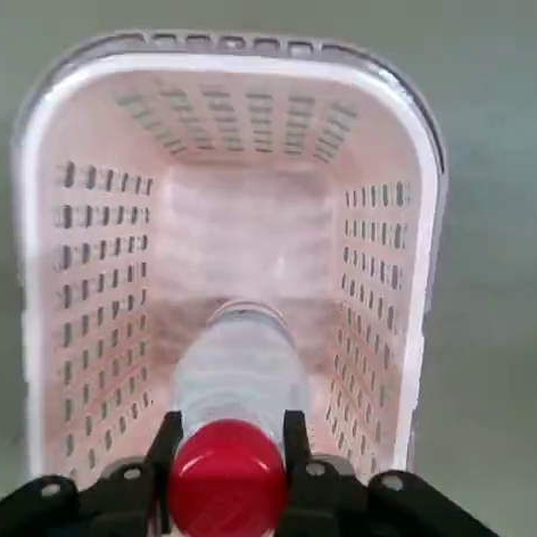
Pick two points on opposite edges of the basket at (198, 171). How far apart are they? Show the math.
Physical size ≈ 17.9 cm
Edge pixels: (20, 261), (434, 252)
Size in pixels = √((434 − 20)² + (261 − 252)²) = 414 px
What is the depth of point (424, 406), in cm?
38.6
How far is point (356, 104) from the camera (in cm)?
19.0
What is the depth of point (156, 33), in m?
0.34
